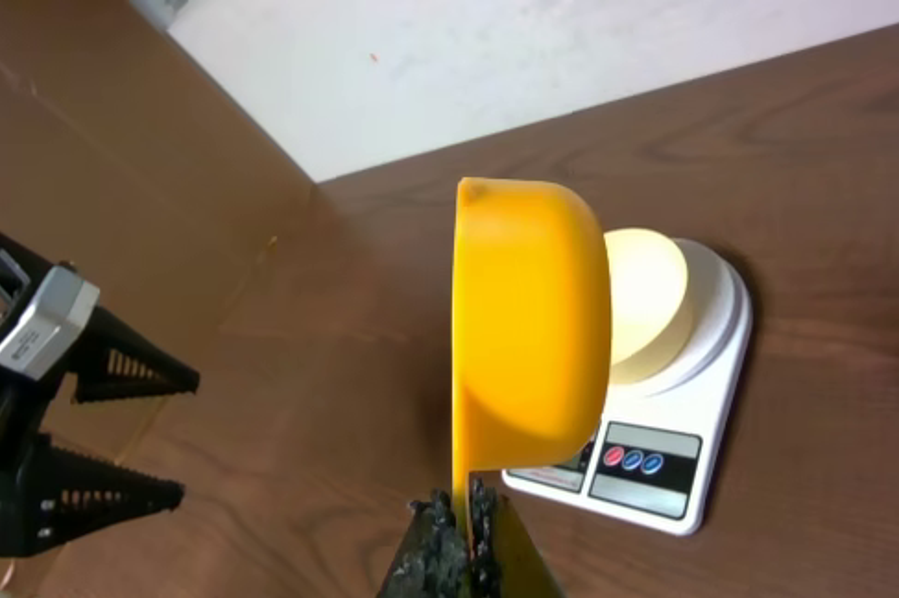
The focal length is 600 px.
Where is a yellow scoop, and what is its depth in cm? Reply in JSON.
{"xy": [530, 316], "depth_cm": 9.8}
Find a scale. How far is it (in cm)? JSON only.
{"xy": [635, 478], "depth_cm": 39.2}
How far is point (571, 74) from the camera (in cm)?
70.0
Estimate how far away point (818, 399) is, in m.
0.370
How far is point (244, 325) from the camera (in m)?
0.959
